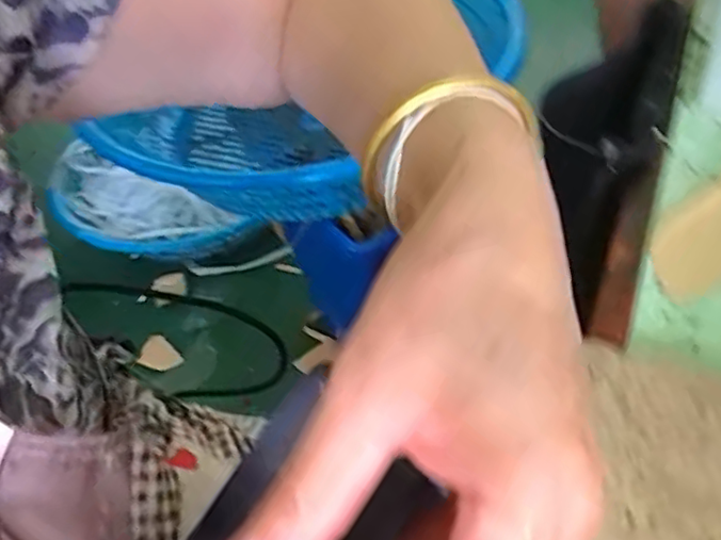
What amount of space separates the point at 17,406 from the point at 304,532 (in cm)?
11.7

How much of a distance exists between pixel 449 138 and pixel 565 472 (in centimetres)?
10.1

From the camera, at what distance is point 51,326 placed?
0.227 m

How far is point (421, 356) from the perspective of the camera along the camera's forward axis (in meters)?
0.135

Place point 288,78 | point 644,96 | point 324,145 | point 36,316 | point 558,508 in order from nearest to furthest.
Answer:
point 558,508
point 36,316
point 288,78
point 644,96
point 324,145

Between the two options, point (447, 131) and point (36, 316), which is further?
point (36, 316)

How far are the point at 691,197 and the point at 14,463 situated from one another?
34.5cm

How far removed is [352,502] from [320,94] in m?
0.180

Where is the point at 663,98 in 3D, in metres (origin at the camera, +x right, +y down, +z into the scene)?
(0.206, -0.117, 0.424)

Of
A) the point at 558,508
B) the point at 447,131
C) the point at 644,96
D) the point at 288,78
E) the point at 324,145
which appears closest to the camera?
the point at 558,508

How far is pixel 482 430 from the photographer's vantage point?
0.405 ft

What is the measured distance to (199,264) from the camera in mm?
1347

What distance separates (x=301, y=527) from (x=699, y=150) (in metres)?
0.350

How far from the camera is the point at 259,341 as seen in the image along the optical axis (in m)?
1.311

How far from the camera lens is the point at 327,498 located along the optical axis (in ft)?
0.455

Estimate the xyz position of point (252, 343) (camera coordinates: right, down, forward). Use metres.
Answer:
(-0.209, 0.148, 1.316)

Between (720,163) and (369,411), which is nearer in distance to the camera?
(369,411)

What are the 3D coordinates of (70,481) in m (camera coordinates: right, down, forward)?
(-0.095, 0.071, 0.227)

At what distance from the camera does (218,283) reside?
135.0 cm

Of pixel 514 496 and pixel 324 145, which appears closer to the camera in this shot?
pixel 514 496

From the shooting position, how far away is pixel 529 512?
113mm

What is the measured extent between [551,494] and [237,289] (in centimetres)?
126.0

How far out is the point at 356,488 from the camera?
139mm
